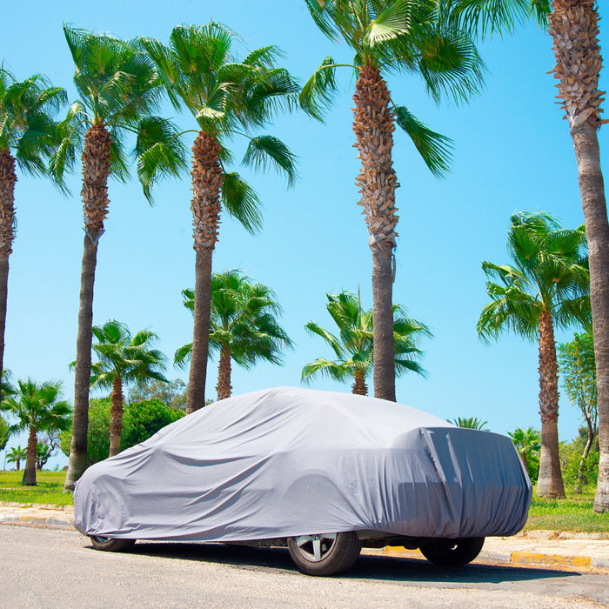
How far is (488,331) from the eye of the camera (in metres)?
23.2

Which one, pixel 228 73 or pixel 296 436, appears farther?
pixel 228 73

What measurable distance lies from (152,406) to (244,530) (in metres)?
42.6

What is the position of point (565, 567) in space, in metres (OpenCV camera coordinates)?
(2.86, 2.89, 7.77)

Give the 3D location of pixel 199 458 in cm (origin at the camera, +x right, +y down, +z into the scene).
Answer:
(-105, 155, 710)

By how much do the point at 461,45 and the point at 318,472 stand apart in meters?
11.4

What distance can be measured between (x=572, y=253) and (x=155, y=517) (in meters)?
17.6

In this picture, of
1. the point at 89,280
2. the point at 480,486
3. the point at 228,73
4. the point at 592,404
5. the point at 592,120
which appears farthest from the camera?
the point at 592,404

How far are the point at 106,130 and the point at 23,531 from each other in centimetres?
1302

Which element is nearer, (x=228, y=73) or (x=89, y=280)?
(x=228, y=73)

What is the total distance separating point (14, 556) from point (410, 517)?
4.13m

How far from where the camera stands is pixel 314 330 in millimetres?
30641

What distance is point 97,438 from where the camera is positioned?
43969 mm

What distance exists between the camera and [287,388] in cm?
741

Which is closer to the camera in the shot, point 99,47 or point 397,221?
point 397,221

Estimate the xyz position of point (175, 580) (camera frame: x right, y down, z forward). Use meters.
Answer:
(-1.05, 2.24, 5.76)

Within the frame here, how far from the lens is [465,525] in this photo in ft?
20.1

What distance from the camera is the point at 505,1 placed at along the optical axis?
1378 centimetres

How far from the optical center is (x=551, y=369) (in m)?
21.7

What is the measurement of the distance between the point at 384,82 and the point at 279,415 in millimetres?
9459

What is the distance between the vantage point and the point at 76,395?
64.3 feet

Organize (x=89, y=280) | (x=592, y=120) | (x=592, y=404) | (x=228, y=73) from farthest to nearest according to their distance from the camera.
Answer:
(x=592, y=404), (x=89, y=280), (x=228, y=73), (x=592, y=120)

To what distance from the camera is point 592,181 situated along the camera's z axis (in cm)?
1227
